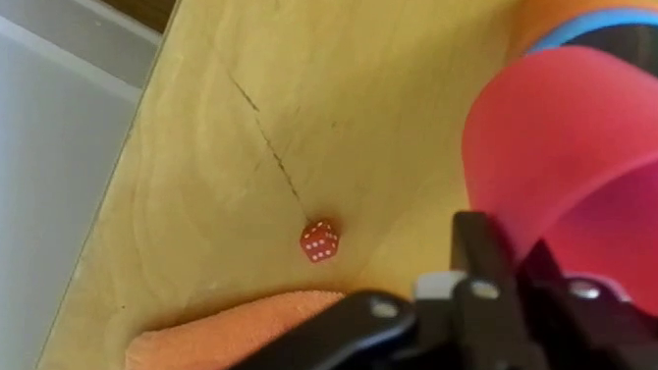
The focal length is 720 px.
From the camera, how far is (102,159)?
0.919 meters

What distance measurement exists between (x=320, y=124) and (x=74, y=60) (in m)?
0.804

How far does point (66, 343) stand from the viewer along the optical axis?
464mm

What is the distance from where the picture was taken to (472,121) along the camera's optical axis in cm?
21.7

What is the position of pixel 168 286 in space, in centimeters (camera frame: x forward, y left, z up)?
(42.7, 9.4, -5.9)

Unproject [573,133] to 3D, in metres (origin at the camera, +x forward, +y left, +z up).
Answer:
(0.152, -0.052, 0.011)

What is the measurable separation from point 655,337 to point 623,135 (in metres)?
0.046

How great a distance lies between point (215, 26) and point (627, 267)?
0.221m

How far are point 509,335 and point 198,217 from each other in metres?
0.308

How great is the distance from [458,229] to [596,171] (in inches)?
1.34

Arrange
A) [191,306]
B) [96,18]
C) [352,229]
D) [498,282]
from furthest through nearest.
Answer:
[96,18]
[191,306]
[352,229]
[498,282]

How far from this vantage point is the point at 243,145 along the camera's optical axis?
1.221 ft

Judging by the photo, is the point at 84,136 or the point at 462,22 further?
the point at 84,136

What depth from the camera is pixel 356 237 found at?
390 mm

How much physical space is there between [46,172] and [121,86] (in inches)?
9.81

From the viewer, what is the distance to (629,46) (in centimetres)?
30.2

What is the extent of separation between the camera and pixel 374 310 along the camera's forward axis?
0.386 ft

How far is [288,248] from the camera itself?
0.401 metres

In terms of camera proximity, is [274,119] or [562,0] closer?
[562,0]

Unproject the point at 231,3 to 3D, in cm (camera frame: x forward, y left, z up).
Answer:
(33.5, 4.5, 8.4)

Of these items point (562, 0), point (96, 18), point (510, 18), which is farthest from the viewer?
point (96, 18)

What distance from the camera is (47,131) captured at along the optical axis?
35.92 inches

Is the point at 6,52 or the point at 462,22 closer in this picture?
the point at 462,22
